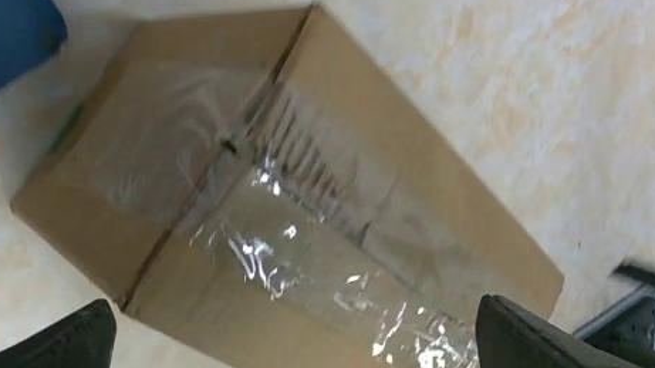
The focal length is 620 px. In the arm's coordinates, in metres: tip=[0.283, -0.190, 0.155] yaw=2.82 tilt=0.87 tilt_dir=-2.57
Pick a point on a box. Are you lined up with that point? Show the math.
Box: at (252, 192)
Going straight down, the gripper lands at: (254, 290)
Gap right in the image ≈ -0.002 m
Gap up in the image ≈ 0.027 m
Image right, in the arm's axes = (cos(yaw), sin(yaw)) = (cos(2.82), sin(2.82)) = (-0.949, 0.316)
Image up, in the arm's axes = (-sin(yaw), cos(yaw)) = (-0.316, -0.949)
Move = gap right * image right + gap up * image up = -0.002 * (-0.949, 0.316) + 0.027 * (-0.316, -0.949) = (-0.007, -0.026) m
Target = tip + move = (0.283, -0.190) + (-0.007, -0.026) = (0.276, -0.216) m
Distance to move = sqrt((-0.007)^2 + (-0.026)^2) = 0.027 m
Lined up (within 0.02 m)? 0.027 >= 0.02, so no
